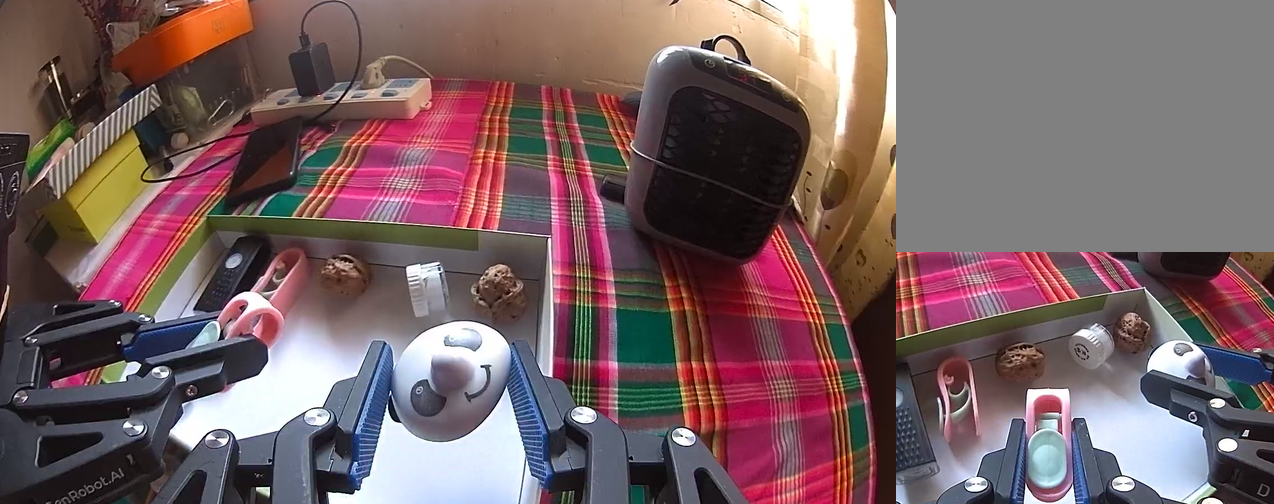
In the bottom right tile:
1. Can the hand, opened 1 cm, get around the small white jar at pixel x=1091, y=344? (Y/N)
N
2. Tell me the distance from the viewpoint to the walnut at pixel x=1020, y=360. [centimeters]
approx. 16.8 cm
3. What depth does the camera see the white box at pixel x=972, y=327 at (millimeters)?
approx. 170 mm
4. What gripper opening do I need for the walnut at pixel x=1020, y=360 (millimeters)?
approx. 29 mm
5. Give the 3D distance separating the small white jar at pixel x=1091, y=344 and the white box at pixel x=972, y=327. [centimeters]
approx. 7.4 cm
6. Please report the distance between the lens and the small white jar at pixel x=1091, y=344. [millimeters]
approx. 183 mm
